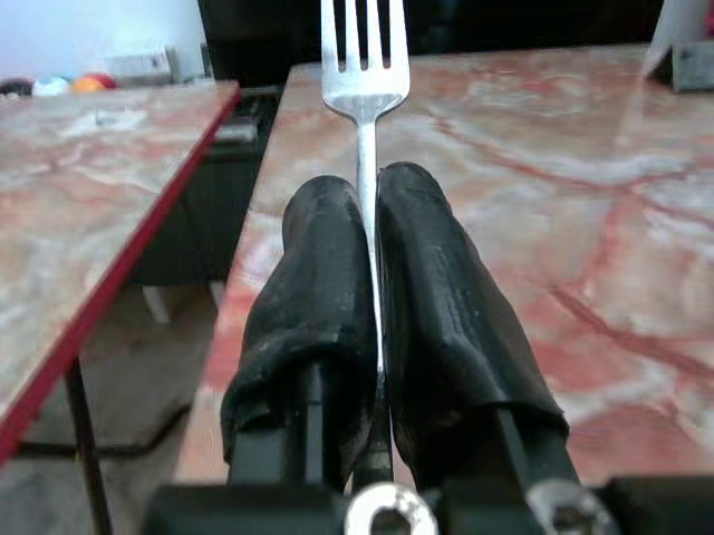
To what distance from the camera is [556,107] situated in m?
0.508

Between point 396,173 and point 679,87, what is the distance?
0.594 meters

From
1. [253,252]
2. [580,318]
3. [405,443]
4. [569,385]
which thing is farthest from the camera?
[253,252]

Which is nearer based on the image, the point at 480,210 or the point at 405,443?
the point at 405,443

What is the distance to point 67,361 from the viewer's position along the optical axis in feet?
0.863

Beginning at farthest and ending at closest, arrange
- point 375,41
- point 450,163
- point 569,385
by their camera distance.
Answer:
point 450,163 → point 569,385 → point 375,41

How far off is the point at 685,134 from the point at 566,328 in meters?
0.326

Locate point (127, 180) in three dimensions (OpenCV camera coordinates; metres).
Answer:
(-0.221, -0.081, 0.439)

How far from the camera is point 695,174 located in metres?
0.355

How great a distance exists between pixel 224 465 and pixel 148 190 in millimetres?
312

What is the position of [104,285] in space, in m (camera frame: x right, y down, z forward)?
(-0.170, 0.016, 0.306)

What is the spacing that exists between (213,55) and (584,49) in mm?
761

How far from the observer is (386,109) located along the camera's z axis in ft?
0.381

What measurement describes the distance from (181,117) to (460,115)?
367mm

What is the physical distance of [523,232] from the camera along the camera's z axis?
300 mm

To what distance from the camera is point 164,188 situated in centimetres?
41.9

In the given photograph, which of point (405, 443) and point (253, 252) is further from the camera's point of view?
point (253, 252)

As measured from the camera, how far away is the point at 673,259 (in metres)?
0.268

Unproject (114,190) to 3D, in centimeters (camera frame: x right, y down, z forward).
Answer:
(-22.6, -6.8, 42.4)

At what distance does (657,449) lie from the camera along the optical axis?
0.564 feet

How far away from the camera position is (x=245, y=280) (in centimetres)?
27.7

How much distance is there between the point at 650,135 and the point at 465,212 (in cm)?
24.5

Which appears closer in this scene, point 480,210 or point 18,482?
point 480,210
